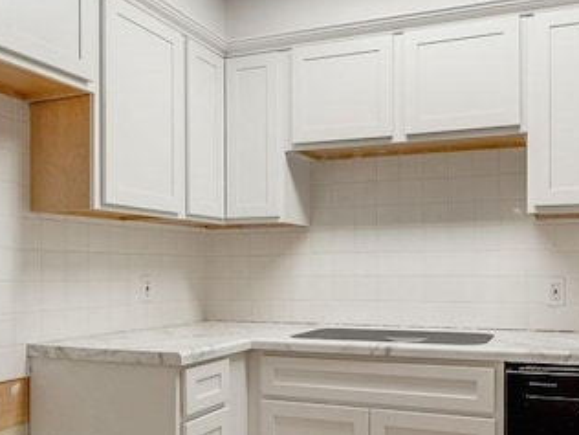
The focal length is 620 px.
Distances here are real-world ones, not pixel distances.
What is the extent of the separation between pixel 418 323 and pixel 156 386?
1.24 metres

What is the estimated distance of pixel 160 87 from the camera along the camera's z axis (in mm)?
2527

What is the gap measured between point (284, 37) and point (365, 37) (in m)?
0.37

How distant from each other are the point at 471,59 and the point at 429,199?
25.0 inches

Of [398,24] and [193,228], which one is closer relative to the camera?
[398,24]

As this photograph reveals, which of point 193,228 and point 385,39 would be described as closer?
point 385,39

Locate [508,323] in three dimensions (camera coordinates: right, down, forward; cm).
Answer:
(94, 46, 255)

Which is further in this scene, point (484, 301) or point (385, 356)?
point (484, 301)

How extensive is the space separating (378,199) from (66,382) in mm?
1508

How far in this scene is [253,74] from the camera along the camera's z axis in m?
2.88

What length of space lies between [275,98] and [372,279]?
92cm

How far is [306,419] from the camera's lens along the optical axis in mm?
2248

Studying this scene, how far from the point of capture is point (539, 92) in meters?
2.28

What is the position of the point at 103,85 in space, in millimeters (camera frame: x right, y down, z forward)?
(-624, -442, 2242)

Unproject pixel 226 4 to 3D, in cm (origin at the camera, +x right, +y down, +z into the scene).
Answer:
(-28, -99, 307)

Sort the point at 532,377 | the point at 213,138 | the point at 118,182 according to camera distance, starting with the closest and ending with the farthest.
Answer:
the point at 532,377
the point at 118,182
the point at 213,138

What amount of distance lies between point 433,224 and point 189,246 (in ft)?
3.91

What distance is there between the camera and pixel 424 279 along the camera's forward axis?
273 cm

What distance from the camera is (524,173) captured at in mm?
2581

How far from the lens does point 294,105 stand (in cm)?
275

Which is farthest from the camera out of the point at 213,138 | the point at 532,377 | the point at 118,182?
the point at 213,138

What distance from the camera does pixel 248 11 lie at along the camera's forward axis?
9.87 feet

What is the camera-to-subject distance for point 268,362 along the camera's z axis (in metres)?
2.34
